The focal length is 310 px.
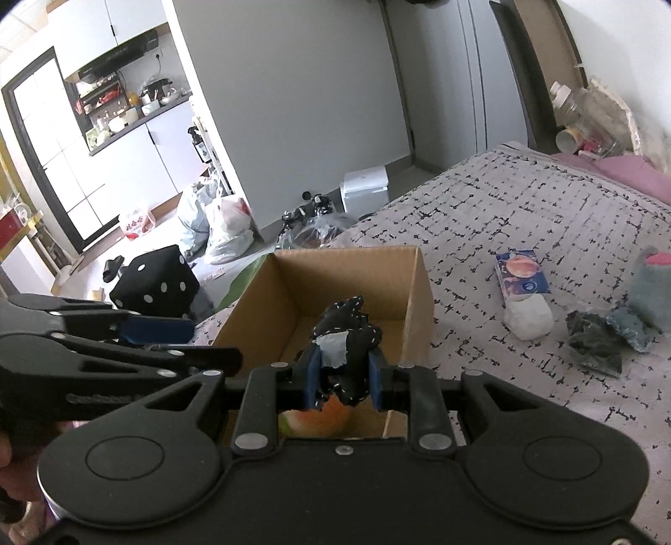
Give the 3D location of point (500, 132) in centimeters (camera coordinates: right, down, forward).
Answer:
(63.3, -58.7, 105.9)

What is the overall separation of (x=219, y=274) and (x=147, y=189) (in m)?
1.36

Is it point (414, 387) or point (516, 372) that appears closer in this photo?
point (414, 387)

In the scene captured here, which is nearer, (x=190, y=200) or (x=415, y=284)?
(x=415, y=284)

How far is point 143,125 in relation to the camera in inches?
68.31

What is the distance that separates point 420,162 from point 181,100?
1.73m

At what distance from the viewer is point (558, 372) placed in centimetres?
22.4

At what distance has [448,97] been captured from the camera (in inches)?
46.32

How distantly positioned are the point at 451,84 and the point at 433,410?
142.8cm

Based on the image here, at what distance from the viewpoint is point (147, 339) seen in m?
0.17

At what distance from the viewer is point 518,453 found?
0.05 metres

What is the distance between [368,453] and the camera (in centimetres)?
5.4

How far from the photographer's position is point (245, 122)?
3.637 ft

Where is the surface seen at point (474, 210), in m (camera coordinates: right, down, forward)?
(0.192, -0.099, 0.429)

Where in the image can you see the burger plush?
(323,419)

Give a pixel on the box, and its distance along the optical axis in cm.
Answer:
(357, 273), 29.7 cm

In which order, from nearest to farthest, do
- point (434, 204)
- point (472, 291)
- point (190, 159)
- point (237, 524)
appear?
point (237, 524) → point (472, 291) → point (434, 204) → point (190, 159)

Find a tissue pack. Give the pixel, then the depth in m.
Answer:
(522, 278), 0.296 m

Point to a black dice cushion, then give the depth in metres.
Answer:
(157, 289), 0.990 metres

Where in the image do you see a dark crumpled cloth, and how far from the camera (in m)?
(593, 340), 0.204 m

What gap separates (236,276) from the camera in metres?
1.26

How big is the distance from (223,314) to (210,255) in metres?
1.08
